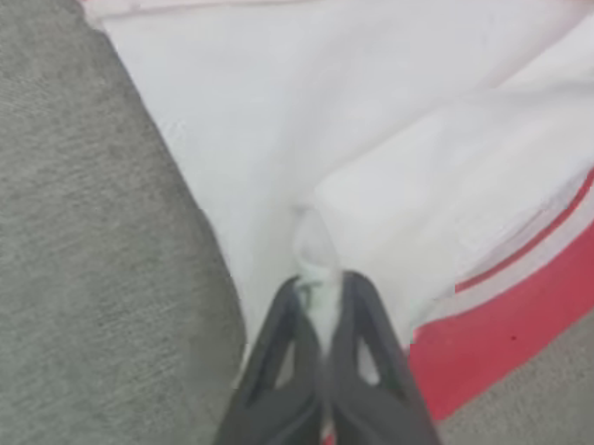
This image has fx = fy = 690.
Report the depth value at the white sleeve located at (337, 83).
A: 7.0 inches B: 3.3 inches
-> A
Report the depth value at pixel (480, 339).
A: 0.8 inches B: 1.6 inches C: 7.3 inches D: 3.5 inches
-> C
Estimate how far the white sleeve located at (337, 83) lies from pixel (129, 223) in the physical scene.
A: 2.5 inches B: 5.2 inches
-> A
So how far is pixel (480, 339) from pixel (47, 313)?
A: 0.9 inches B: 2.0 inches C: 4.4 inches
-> C
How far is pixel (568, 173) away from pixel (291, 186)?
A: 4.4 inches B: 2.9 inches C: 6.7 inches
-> B
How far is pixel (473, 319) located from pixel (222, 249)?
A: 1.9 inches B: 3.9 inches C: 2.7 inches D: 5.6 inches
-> C
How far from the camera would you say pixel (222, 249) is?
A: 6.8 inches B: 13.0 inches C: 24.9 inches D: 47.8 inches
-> A
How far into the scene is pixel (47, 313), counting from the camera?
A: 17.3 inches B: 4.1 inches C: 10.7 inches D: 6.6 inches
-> D
